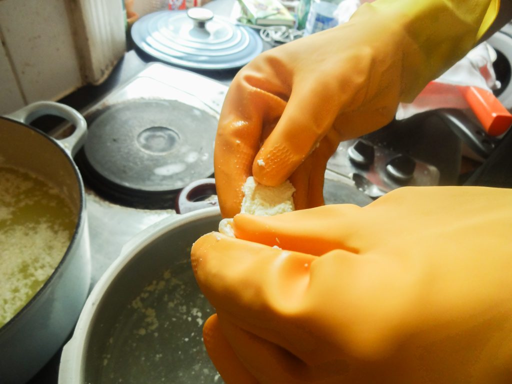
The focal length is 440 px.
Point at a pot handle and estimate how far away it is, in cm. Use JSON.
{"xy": [60, 112], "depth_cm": 49.1}
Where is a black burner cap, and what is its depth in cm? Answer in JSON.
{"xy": [148, 149], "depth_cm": 59.4}
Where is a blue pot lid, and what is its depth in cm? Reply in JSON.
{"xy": [195, 39], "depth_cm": 77.2}
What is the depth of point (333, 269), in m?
0.292
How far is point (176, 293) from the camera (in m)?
0.512
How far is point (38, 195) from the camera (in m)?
0.526
